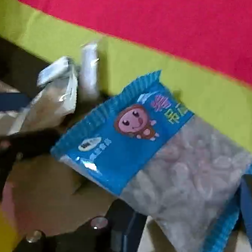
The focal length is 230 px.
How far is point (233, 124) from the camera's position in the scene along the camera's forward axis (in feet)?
0.377

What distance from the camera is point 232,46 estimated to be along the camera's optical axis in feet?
0.368

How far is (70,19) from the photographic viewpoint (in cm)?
19.4

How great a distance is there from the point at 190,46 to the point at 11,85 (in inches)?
7.14

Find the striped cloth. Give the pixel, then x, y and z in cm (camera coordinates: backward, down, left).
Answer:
[229,11], at (-10.9, -6.6, -5.6)

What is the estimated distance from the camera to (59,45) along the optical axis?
19.7 centimetres

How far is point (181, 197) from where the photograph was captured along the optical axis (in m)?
0.105

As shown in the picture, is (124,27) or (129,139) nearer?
(129,139)

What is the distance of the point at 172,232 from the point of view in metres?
0.099

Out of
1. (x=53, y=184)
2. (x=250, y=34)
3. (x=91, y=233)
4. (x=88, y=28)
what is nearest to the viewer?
(x=91, y=233)

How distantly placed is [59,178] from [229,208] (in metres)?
0.107

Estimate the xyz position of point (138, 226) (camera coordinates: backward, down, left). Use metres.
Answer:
(-0.093, 0.043, -0.003)

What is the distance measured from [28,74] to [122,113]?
13.8cm

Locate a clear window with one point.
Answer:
(163, 150)

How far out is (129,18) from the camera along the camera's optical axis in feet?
0.498

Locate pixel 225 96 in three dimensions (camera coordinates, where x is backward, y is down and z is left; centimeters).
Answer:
(-11.7, -1.6, -5.4)

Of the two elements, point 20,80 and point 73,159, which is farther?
point 20,80

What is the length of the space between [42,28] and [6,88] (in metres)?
0.070

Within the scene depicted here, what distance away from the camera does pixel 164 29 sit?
0.136 m
